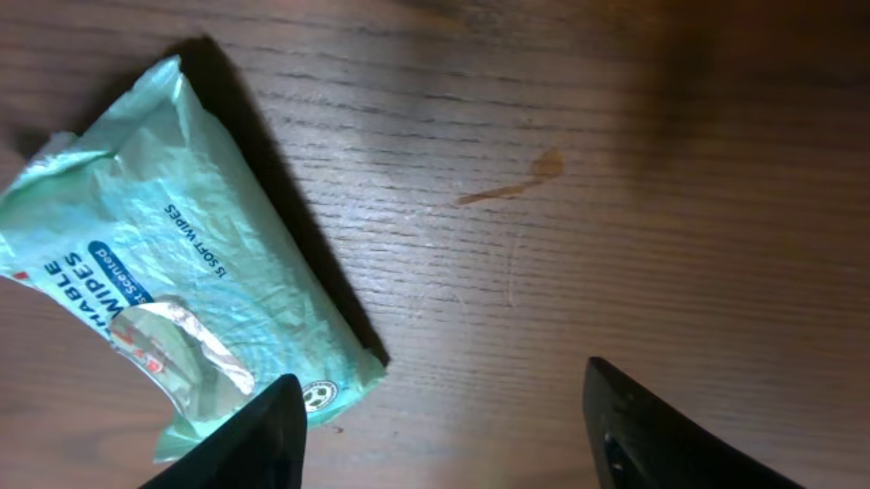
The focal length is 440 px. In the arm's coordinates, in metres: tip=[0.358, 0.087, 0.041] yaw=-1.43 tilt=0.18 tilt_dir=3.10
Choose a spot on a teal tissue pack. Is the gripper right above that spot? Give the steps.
Teal tissue pack: pixel (146, 237)
Spot straight below the gripper: (437, 261)
Error right in the image ≈ -0.066 m
Error up in the image ≈ 0.027 m
Image right, in the arm's axes = (cos(yaw), sin(yaw)) = (cos(-1.43), sin(-1.43)) = (0.140, -0.990)
Image up, in the arm's axes = (-sin(yaw), cos(yaw)) = (0.990, 0.140)
Move = error right · image right + error up · image up = -0.066 · (0.140, -0.990) + 0.027 · (0.990, 0.140) = (0.017, 0.069) m
New position = tip + move = (0.358, 0.087) + (0.017, 0.069) = (0.375, 0.156) m
Distance to move = √(0.017² + 0.069²) = 0.071 m
Lined up (within 0.02 m)? 0.071 ≥ 0.02, so no
